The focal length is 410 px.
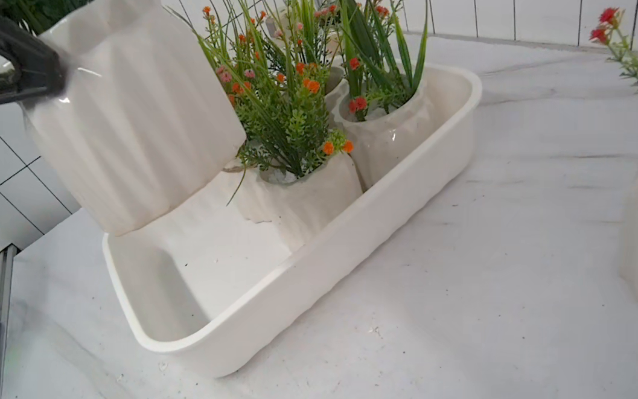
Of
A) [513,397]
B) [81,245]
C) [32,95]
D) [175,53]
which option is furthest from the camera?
[81,245]

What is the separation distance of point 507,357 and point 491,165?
0.606 feet

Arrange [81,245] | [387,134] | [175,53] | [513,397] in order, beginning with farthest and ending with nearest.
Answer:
1. [81,245]
2. [387,134]
3. [513,397]
4. [175,53]

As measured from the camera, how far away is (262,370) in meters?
0.312

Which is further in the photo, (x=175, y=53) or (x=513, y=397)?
(x=513, y=397)

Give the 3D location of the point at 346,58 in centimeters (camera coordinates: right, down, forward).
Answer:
(2.2, -11.4, 37.6)

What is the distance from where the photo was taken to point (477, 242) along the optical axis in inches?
13.31

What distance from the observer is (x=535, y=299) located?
288 millimetres

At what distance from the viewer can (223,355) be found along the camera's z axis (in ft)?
0.940

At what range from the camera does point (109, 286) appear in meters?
0.472

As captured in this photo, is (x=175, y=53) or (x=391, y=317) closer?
(x=175, y=53)

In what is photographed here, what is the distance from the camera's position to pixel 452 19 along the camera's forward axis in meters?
0.628

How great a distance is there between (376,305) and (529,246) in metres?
0.119

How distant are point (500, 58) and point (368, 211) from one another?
312mm

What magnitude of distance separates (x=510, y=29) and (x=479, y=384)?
45.8 centimetres

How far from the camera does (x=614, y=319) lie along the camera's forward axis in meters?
0.262

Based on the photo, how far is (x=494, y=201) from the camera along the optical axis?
0.364 m

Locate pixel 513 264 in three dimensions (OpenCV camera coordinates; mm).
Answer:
(141, 46, 313)

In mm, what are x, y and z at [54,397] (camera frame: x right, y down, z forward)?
(-267, 186, 365)

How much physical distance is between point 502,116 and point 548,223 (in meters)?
0.149

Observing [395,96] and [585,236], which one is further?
[395,96]

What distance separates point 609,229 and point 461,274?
101mm

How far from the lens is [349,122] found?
15.05 inches
